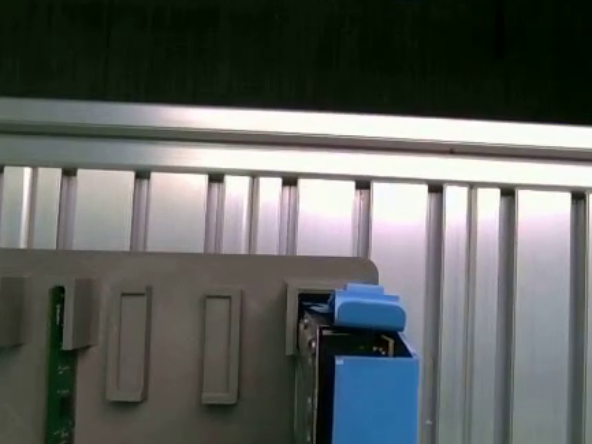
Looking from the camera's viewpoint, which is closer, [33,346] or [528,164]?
[33,346]

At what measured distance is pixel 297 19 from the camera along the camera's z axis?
3.693 ft

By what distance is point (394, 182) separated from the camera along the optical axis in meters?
0.295

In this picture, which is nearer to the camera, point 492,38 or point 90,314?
point 90,314

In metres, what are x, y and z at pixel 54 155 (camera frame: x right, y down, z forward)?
(-0.129, -0.035, 0.295)

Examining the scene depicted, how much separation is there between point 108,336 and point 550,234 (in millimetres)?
239

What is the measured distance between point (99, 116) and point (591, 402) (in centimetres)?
30.7

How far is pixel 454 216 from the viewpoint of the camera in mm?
293

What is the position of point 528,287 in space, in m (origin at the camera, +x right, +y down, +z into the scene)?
(0.126, 0.036, 0.288)

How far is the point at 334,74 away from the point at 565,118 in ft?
1.562

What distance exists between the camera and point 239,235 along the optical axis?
290 mm

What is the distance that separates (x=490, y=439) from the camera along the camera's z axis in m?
0.278

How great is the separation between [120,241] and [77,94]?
918mm

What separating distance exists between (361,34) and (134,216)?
3.072ft

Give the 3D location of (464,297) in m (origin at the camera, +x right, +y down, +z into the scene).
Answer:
(0.091, 0.041, 0.287)

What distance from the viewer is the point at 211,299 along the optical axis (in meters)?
0.271

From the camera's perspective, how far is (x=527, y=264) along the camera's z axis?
0.950 ft

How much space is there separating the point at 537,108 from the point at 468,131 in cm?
91.0

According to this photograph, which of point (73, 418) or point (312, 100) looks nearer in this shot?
point (73, 418)

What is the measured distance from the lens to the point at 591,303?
0.287m

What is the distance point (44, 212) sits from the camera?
291 millimetres

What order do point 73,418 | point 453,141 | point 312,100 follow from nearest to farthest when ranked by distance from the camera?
point 73,418
point 453,141
point 312,100

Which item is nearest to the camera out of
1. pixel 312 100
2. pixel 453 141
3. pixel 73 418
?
pixel 73 418
